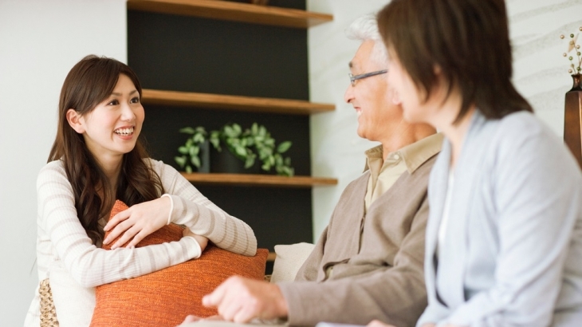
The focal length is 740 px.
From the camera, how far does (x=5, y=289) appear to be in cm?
347

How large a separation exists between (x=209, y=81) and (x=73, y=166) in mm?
2044

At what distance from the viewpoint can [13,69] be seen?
3.66m

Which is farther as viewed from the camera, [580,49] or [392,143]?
[580,49]

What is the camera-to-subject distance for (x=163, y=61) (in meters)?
4.34

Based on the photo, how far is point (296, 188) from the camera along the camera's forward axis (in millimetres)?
4641

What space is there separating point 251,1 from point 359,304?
3.25 meters

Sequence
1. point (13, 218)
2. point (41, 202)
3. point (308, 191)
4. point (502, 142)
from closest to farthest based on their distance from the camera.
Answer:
point (502, 142)
point (41, 202)
point (13, 218)
point (308, 191)

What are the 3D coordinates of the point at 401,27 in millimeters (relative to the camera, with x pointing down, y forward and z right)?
(-225, 1226, 183)

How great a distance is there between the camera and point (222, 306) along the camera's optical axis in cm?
130

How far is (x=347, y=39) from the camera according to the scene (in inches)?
168

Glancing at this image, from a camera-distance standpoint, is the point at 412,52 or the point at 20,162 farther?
the point at 20,162

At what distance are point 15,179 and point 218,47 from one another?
1.50 metres

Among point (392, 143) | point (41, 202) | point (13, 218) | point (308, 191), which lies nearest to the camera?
point (392, 143)

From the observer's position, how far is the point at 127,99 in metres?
2.58

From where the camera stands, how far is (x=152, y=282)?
6.64ft

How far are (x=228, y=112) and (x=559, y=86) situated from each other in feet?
7.08

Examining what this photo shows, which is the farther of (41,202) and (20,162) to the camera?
(20,162)

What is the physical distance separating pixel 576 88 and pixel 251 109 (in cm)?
236

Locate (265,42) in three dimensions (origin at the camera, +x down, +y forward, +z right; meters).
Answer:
(-0.75, 4.61, -0.16)

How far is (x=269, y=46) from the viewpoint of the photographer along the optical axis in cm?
462

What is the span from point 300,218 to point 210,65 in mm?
1098

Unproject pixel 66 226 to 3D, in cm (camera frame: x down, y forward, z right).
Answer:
(19, 219, -66)
